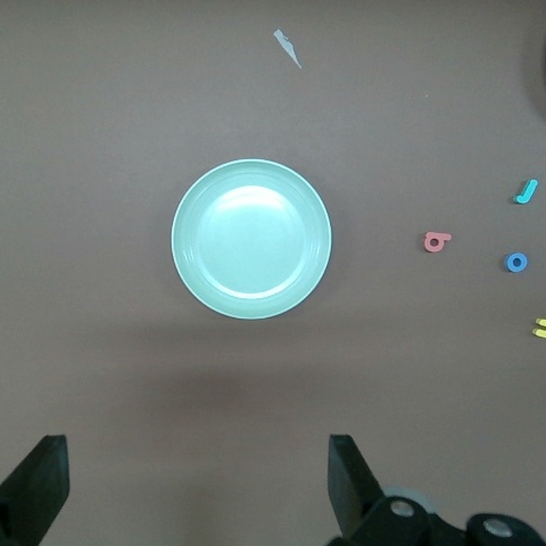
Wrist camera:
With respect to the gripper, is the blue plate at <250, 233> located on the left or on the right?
Compared with the jaws, the blue plate at <250, 233> is off to the right.
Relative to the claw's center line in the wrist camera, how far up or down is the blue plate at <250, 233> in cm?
In the tool frame, the up-or-down offset from the tool line to the blue plate at <250, 233> is 8.3 centimeters up.
